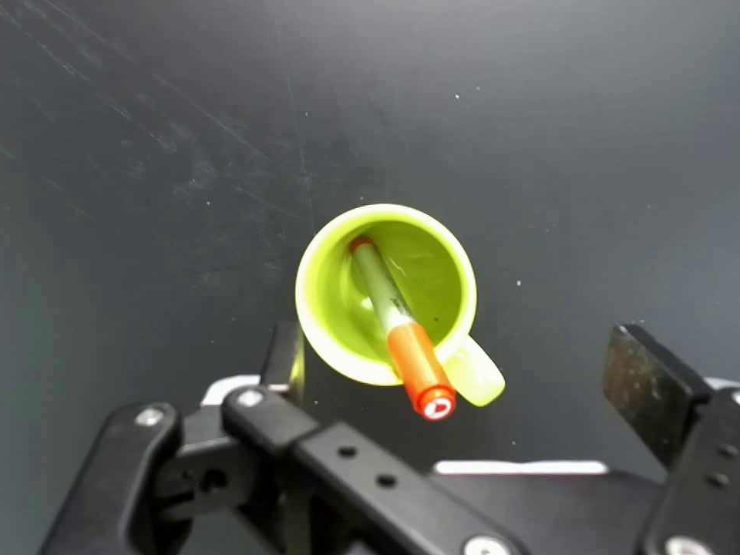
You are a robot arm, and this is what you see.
[request] Give me the depth of pixel [45, 363].
[reply] 40.2 centimetres
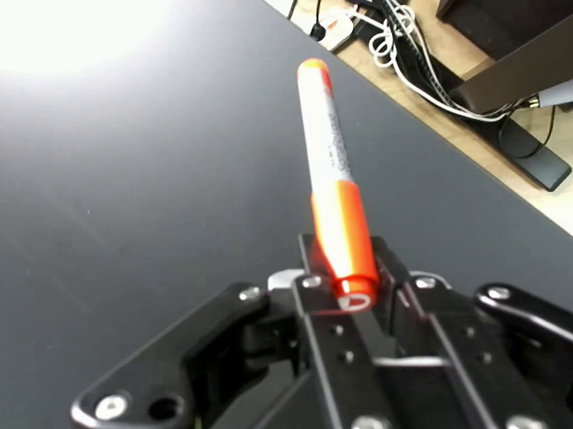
[request] Give me the depth of the marker at [326, 130].
[reply] 18.4 centimetres
